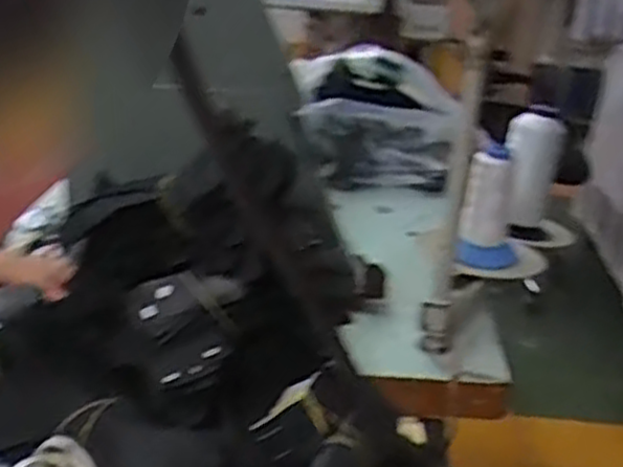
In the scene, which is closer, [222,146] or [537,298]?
[222,146]

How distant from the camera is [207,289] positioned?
0.599 metres

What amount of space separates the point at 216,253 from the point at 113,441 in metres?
0.158

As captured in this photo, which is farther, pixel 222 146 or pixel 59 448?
pixel 222 146

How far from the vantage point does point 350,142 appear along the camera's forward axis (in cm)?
106.2

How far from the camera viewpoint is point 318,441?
21.26 inches

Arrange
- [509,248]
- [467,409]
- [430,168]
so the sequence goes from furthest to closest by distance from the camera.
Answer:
[430,168], [509,248], [467,409]

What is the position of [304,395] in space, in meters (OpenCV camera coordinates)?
(-0.005, 0.111, 0.556)

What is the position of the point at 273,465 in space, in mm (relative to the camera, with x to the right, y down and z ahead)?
(-24, 150, 522)

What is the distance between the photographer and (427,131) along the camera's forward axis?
112.0 centimetres

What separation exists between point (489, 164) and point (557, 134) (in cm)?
16.7

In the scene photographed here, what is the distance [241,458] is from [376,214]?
0.557 m

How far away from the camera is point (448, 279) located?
74.0 cm

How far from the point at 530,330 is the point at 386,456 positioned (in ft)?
6.314

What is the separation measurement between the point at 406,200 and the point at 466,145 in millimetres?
332

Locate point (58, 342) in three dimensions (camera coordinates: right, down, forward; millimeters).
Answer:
(-186, 80, 598)

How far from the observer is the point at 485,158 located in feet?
2.488

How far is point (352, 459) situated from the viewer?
54.5 cm

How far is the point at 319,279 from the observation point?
2.077ft

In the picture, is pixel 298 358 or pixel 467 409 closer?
pixel 298 358

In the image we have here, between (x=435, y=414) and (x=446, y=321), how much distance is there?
0.085 meters

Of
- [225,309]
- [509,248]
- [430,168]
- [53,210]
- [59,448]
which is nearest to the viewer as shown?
[59,448]

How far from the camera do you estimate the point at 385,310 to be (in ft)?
2.581
